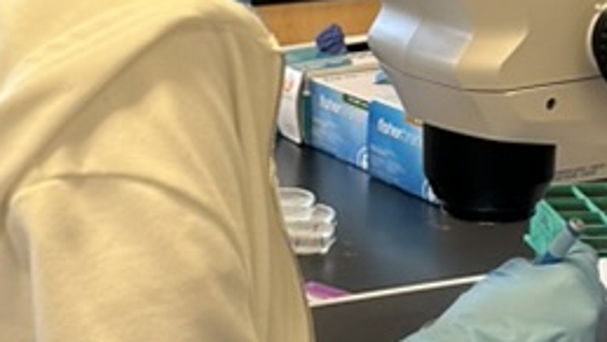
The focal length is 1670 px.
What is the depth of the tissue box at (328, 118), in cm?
165.8
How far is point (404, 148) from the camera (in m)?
1.54
